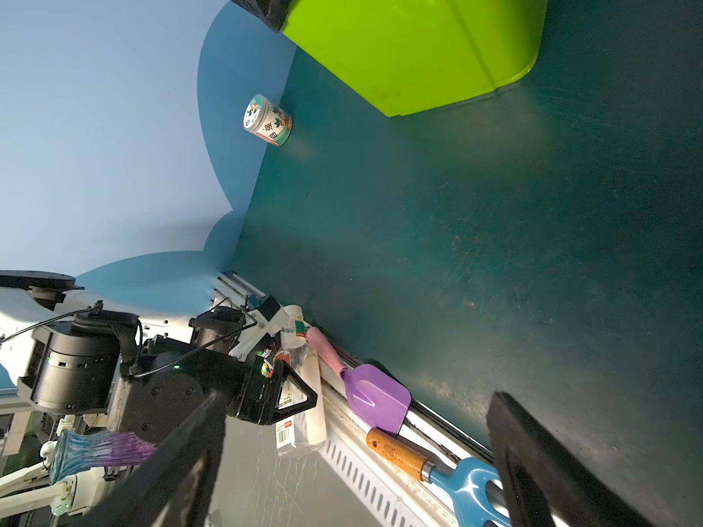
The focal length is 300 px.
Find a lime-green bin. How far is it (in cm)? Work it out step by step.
Position in the image: (421, 55)
Opposite edges: (314, 58), (536, 58)
Apparent size = 536 − 314 = 222 px
Physical size ≈ 26.5 cm
Distance = focal length × physical size ÷ apparent size = 300 × 26.5 ÷ 222 = 35.8 cm
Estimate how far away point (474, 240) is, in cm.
35.4
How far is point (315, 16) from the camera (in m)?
0.319
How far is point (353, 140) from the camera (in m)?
0.552
